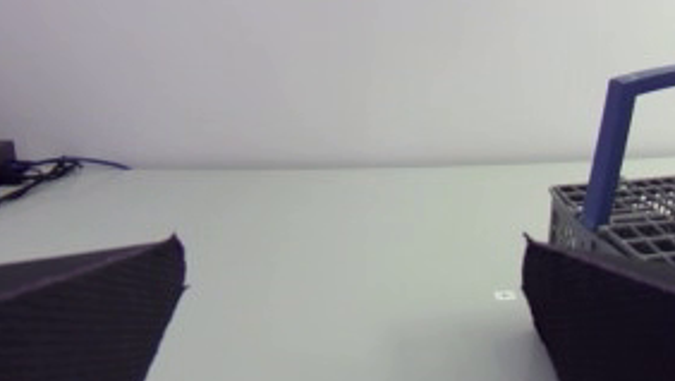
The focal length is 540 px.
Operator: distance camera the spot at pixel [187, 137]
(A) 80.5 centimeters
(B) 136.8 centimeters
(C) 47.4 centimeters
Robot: A
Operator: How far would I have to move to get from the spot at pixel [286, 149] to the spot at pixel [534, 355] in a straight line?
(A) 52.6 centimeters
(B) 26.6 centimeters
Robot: A
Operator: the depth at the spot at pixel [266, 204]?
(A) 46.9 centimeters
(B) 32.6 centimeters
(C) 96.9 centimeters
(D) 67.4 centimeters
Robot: D
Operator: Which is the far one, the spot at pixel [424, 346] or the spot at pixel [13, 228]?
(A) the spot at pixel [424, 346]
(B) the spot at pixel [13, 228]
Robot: B
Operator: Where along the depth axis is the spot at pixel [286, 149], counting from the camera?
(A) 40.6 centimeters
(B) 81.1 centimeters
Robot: B
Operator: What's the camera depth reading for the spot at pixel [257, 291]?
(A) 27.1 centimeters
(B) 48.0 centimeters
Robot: B
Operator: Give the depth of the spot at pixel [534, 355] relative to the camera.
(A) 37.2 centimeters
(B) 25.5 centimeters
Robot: A
